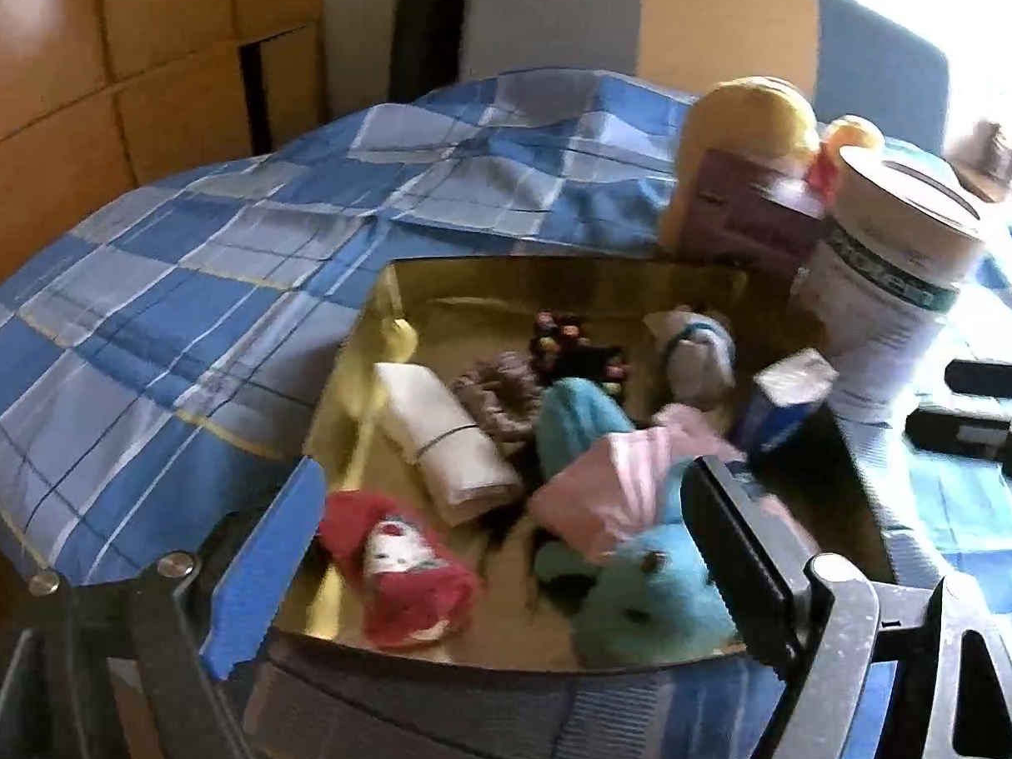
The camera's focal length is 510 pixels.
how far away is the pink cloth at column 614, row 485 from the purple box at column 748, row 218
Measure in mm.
Close to 232 millimetres.
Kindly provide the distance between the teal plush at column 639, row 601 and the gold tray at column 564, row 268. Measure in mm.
approx 256 millimetres
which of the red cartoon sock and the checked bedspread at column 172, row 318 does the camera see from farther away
Looks like the checked bedspread.
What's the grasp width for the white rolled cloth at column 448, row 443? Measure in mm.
About 41 millimetres.
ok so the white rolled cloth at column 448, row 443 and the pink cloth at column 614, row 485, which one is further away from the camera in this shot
The white rolled cloth is further away.
